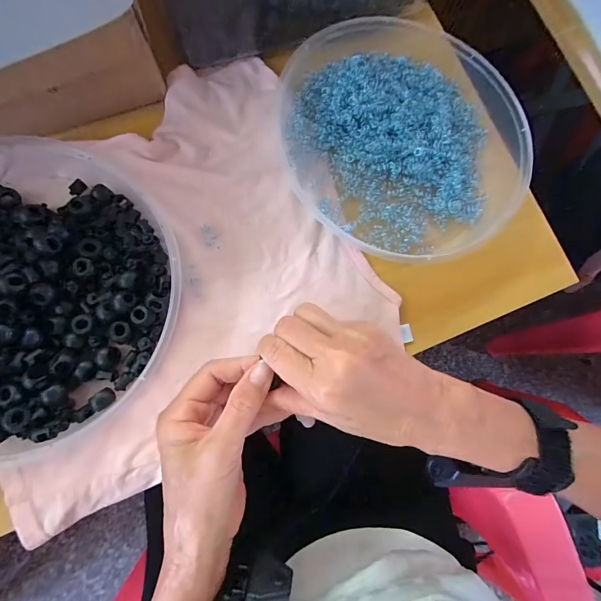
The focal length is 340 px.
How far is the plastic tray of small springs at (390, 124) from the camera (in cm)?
30.9
